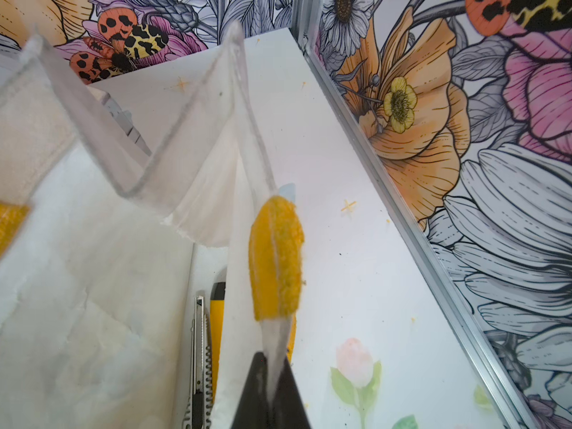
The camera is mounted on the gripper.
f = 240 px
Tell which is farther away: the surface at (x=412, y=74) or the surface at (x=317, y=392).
the surface at (x=412, y=74)
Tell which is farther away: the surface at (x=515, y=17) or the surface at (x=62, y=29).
the surface at (x=62, y=29)
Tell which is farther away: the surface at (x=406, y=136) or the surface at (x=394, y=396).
the surface at (x=406, y=136)
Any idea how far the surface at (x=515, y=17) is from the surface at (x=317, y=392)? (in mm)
372 millimetres
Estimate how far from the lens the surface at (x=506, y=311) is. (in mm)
309 millimetres
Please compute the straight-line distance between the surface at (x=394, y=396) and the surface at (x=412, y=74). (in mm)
362 millimetres
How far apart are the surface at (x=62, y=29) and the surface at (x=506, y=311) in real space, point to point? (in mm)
670 millimetres
